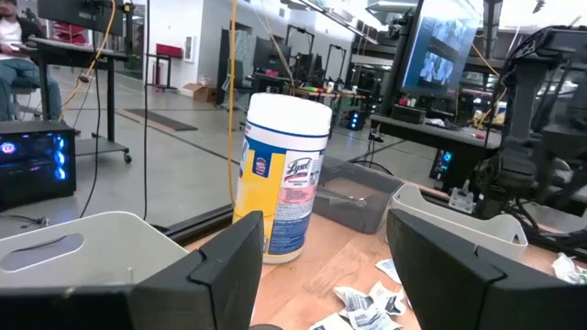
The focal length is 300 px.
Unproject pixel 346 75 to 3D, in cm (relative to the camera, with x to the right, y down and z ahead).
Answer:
(84.9, -156.9, 502.9)

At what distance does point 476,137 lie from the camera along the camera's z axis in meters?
1.072

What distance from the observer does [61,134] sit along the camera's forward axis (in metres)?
1.844

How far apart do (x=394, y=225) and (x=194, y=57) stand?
19.669 ft

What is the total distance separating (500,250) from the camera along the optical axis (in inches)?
15.98

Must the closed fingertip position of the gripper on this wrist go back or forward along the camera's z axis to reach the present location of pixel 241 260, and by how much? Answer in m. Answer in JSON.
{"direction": "back", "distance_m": 0.033}

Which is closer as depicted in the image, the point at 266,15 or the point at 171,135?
the point at 171,135

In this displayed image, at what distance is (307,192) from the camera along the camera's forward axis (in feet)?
1.232

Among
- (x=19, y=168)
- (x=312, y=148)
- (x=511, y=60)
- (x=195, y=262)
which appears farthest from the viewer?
(x=19, y=168)

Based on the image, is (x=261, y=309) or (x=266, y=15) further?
(x=266, y=15)

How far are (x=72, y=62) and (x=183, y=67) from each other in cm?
350.0

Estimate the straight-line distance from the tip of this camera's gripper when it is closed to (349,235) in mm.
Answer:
424

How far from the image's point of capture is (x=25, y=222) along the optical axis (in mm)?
1621

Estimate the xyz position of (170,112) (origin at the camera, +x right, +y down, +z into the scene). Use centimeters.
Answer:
(-207.3, -92.0, 487.2)

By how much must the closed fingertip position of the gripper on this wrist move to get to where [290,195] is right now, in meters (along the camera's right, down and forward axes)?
(-0.017, 0.014, 0.253)

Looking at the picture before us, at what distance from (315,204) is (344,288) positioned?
21.6 centimetres

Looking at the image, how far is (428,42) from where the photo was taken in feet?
3.677

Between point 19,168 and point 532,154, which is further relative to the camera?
point 19,168

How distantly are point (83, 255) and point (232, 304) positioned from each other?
294 mm

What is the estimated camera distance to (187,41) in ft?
17.603

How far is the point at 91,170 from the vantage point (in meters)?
2.450

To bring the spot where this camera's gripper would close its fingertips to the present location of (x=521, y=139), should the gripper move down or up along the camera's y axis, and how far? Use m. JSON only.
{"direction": "up", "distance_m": 0.075}

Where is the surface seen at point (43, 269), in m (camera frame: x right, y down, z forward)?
(-0.228, 0.091, 0.265)

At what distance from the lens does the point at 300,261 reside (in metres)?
0.414

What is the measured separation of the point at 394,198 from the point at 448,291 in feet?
1.444

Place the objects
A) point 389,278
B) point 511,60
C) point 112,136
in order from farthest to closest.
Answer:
point 112,136
point 511,60
point 389,278

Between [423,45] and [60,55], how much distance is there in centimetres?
246.5
